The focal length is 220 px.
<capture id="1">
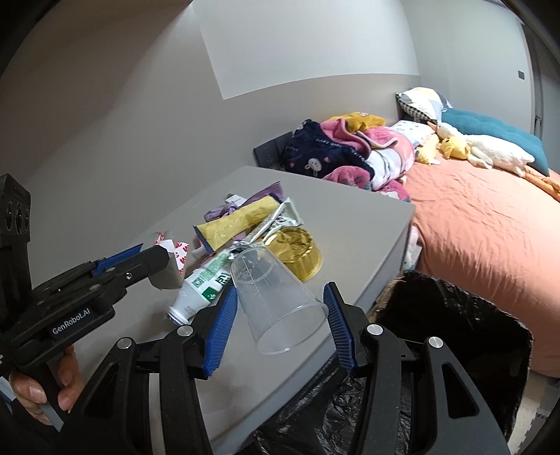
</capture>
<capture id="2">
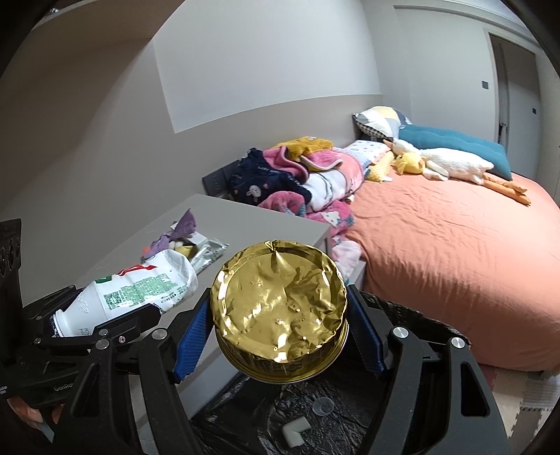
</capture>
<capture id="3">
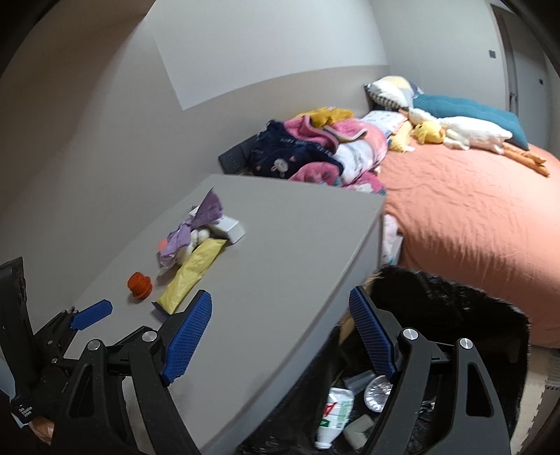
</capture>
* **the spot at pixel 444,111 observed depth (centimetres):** 102
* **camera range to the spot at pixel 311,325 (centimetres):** 20
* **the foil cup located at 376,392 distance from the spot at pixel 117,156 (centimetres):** 75
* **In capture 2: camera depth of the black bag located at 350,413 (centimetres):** 32
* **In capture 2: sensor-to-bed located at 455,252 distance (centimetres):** 60
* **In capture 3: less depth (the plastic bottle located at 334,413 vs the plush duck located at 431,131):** plastic bottle
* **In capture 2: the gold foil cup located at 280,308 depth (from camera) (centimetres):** 10
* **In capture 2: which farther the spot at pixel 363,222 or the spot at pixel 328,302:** spot at pixel 363,222
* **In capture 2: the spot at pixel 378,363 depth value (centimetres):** 6
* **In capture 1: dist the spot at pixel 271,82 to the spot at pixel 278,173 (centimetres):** 34
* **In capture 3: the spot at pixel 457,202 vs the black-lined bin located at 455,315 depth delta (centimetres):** 36
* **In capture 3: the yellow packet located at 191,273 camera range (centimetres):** 28
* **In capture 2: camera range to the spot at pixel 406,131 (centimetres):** 140
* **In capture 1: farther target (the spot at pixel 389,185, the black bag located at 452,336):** spot at pixel 389,185
